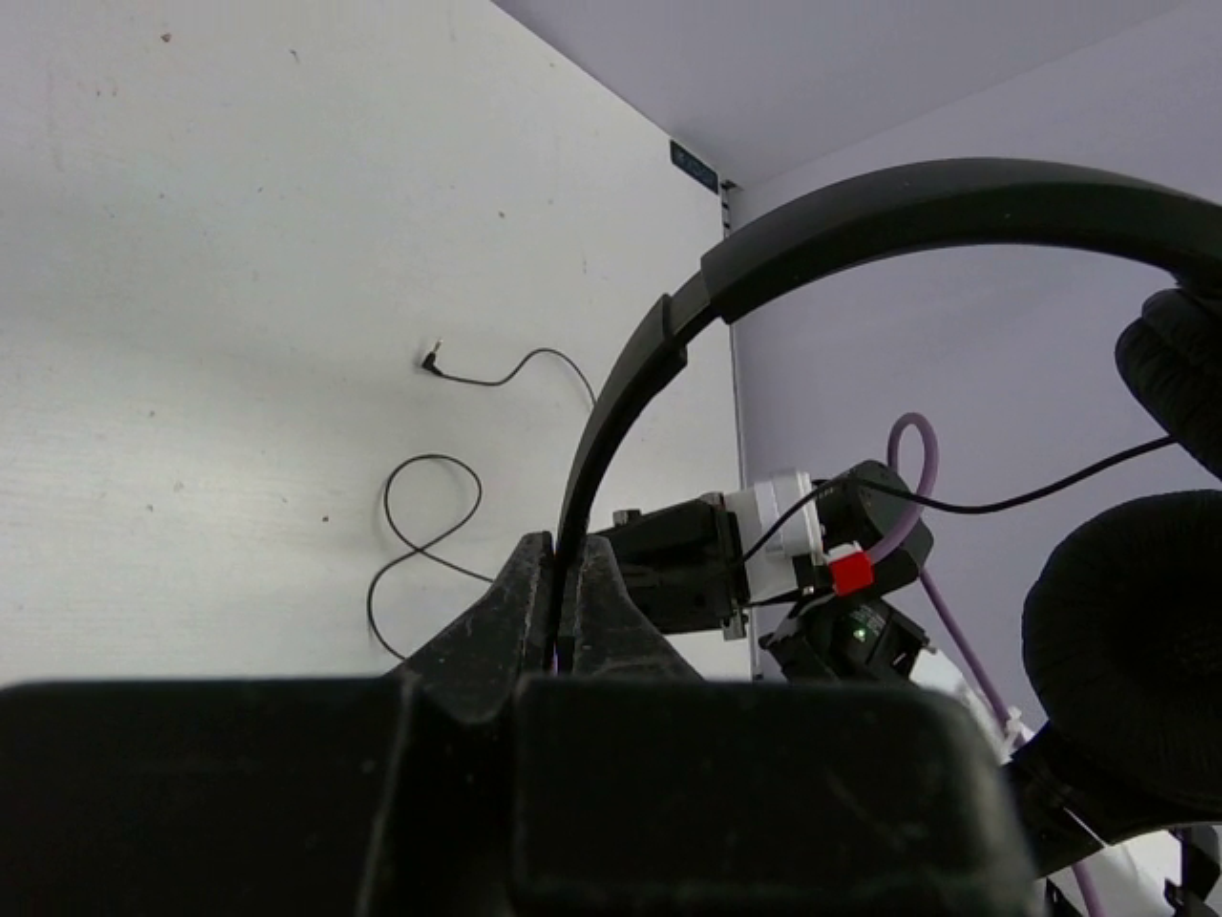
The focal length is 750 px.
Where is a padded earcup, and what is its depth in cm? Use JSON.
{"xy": [1121, 612], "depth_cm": 16.6}
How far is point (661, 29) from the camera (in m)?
0.766
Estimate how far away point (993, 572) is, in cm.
80.2
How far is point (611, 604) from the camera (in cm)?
10.4
